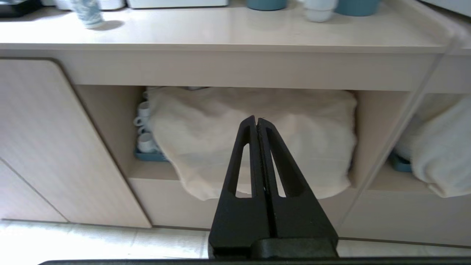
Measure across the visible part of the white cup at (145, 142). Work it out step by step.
Physical size ≈ 7.4 cm
Opposite edges: (141, 134), (150, 152)
Size in the image = √((150 - 141)² + (152 - 134)²) = 20 px
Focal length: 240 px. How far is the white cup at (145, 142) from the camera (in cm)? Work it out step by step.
Depth = focal length · physical size / size in the image = 240 · 7.4 / 20 = 88.8 cm
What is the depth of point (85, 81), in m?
0.572
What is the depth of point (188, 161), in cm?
82.6
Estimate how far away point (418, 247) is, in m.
1.019
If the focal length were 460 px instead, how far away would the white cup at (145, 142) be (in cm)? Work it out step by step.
Depth = focal length · physical size / size in the image = 460 · 7.4 / 20 = 170.2 cm
